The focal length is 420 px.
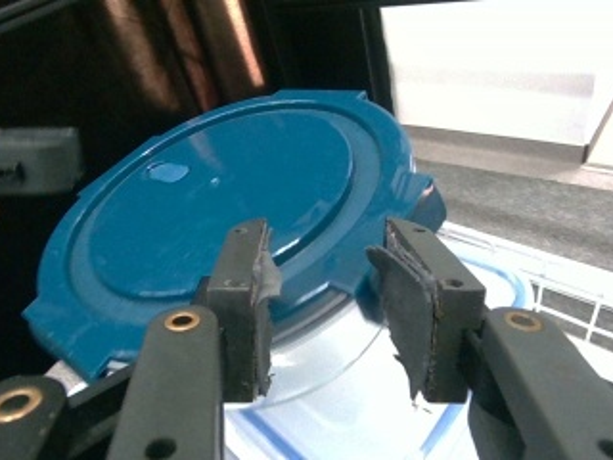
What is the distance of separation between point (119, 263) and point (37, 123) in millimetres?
927

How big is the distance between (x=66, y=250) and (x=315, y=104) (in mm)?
151

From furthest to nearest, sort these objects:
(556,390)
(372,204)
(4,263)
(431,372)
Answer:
(4,263)
(372,204)
(431,372)
(556,390)

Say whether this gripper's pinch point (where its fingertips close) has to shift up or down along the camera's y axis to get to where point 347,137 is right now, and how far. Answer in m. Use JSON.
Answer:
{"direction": "up", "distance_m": 0.053}

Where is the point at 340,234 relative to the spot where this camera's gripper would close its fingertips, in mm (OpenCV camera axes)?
(8, -5, 51)

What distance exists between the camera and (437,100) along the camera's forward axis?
69.17 inches

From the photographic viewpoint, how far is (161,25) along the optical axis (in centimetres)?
104.1

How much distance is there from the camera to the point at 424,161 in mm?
1804

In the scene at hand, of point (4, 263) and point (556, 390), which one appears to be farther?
point (4, 263)

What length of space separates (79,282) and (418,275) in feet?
0.521

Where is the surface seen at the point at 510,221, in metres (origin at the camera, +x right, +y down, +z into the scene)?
(0.700, -0.030, 1.455)

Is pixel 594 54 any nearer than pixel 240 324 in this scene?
No

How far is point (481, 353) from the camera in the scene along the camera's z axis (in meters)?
0.070

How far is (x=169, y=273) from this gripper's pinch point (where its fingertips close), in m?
0.090

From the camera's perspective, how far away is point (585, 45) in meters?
1.303

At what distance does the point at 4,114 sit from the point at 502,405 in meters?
1.078

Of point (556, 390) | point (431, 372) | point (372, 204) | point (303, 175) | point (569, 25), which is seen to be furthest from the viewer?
point (569, 25)

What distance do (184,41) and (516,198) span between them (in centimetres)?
122.9

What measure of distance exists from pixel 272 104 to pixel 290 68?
1.234m

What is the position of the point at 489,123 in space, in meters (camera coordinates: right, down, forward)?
(0.727, -0.424, 1.681)

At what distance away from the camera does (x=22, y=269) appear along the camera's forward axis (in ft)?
3.123

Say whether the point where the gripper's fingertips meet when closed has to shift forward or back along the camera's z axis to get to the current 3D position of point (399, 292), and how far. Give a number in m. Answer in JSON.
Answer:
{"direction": "back", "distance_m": 0.020}

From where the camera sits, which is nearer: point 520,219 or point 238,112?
point 238,112

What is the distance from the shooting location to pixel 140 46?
1019 mm

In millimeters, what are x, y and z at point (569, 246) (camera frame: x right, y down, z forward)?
(824, 51, 1331)

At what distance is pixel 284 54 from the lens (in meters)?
1.355

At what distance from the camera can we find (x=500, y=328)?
0.067 m
